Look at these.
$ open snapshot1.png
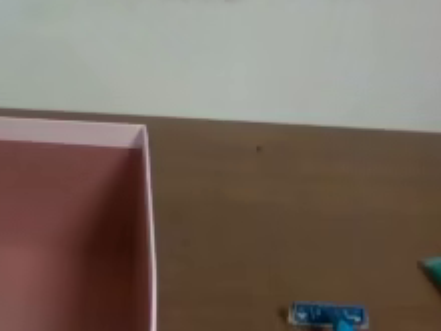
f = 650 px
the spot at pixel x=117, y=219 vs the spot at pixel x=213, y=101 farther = the spot at pixel x=213, y=101
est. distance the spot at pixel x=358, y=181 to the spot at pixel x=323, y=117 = 4 inches
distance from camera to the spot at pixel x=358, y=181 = 22 inches
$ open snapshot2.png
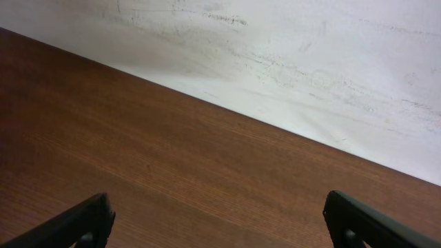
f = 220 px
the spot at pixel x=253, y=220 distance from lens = 12 inches
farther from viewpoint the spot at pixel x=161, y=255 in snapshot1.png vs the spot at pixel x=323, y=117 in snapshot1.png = the spot at pixel x=323, y=117 in snapshot1.png
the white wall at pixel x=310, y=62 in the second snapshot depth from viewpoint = 8 inches
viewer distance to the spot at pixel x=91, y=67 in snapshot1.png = 24 inches
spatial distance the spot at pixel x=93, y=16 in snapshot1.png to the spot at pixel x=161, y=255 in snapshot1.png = 10 inches
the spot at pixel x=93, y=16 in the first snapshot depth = 23 inches
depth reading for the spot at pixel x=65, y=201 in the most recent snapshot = 11 inches
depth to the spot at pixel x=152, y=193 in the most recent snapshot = 12 inches
